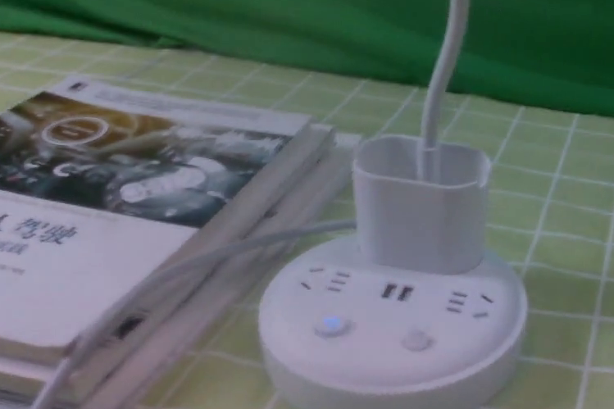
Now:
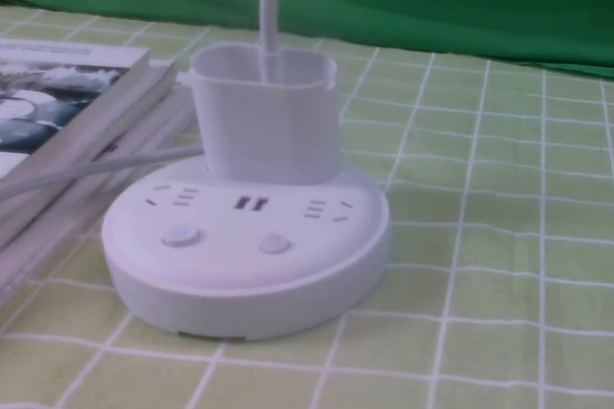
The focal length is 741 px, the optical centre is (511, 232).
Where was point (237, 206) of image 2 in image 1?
[384, 294]
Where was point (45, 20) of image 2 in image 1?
[217, 66]
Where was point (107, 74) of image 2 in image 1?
[273, 143]
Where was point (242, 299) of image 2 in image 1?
[382, 396]
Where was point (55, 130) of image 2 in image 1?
[223, 203]
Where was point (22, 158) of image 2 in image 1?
[192, 233]
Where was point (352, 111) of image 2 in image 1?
[493, 179]
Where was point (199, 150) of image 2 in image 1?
[352, 225]
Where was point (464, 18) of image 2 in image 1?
[609, 81]
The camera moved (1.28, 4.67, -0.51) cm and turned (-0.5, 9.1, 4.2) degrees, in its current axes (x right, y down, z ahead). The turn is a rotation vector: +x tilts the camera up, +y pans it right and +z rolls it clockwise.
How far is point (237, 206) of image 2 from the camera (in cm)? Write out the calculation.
Same point in image 1: (384, 294)
Lens distortion: small
Corrected for the turn = (384, 294) rotated by (0.5, -9.1, -4.2) degrees = (264, 304)
Shift in y = 304 - 206 = 98 px
Pixels from centre = 304 - 232 = 72 px
Depth = (focal length * move down - pixels from centre * move ahead) / shift = (741 * 4.67 - 72 * (-0.51)) / 98 = (3460.47 - (-36.72)) / 98 = 3497.19 / 98 = 35.7 cm
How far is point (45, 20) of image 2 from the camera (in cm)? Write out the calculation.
Same point in image 1: (217, 66)
Lens distortion: small
Corrected for the turn = (217, 66) rotated by (0.5, -9.1, -4.2) degrees = (57, 74)
Shift in y = 74 - 20 = 54 px
Pixels from centre = 74 - 232 = -158 px
Depth = (focal length * move down - pixels from centre * move ahead) / shift = (741 * 4.67 - (-158) * (-0.51)) / 54 = (3460.47 - 80.58) / 54 = 3379.89 / 54 = 62.6 cm
